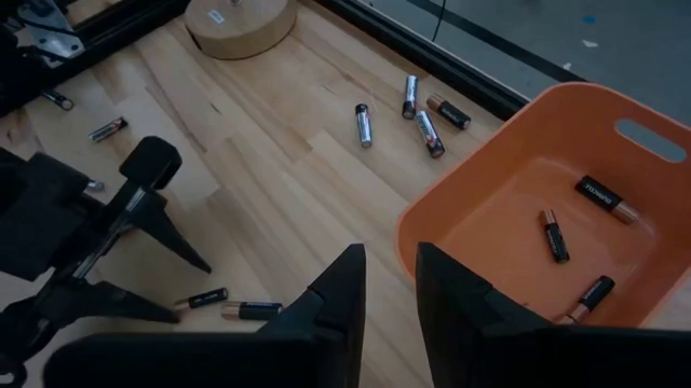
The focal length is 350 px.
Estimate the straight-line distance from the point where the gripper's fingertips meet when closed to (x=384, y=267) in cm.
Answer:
18.8

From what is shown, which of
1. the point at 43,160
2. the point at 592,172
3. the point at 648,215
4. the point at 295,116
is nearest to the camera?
the point at 43,160

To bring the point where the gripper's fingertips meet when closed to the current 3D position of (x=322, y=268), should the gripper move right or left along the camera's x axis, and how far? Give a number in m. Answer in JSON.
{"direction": "left", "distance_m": 0.032}

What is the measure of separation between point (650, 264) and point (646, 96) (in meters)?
1.49

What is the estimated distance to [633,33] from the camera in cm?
150.4

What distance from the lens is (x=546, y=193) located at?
0.988 feet

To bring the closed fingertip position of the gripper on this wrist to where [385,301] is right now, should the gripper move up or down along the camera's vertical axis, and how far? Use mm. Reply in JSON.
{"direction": "down", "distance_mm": 66}

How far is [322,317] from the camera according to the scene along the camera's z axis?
0.06 m

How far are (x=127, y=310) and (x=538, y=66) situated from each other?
5.526 ft

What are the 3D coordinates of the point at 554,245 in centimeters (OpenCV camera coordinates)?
(16.0, 3.9, 27.1)

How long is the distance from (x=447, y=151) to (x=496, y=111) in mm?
66

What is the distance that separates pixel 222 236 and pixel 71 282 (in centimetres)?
11.4

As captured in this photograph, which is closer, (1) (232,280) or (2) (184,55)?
(1) (232,280)

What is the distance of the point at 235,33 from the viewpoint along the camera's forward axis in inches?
16.58

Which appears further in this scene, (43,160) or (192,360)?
(43,160)

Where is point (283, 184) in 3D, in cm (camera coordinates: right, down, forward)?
(-6.3, -1.0, 34.4)

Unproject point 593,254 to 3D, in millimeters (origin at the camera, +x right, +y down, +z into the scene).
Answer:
(191, 47, 271)

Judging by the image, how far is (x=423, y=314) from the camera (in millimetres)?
91

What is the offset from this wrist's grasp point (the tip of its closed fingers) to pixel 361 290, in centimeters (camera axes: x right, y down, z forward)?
(-0.7, 0.3, -2.9)

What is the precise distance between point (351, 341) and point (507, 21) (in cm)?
194.1

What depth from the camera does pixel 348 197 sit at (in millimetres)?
328

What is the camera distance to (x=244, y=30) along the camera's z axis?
42.2 centimetres

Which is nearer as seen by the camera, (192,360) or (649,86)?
(192,360)

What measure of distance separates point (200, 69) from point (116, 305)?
30.5 centimetres

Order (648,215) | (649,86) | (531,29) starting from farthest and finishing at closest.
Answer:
(531,29), (649,86), (648,215)

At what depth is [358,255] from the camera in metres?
0.09

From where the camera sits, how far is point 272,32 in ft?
1.43
